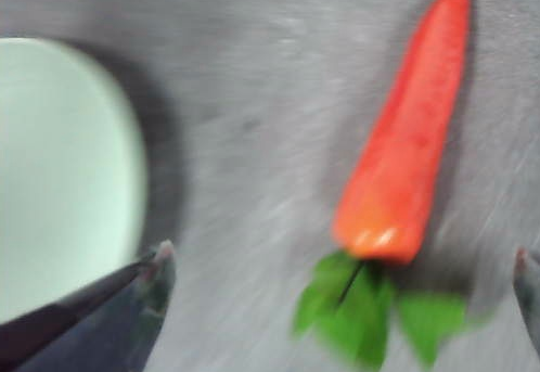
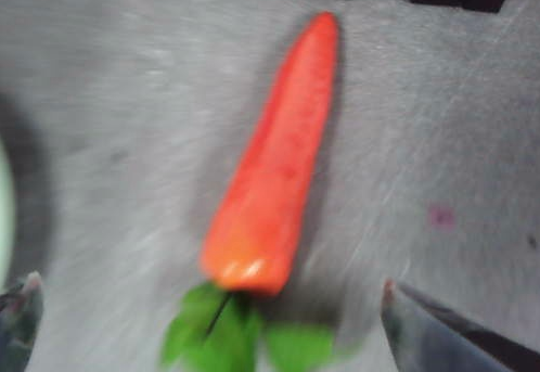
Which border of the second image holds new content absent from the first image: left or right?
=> right
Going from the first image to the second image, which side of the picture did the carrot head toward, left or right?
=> left
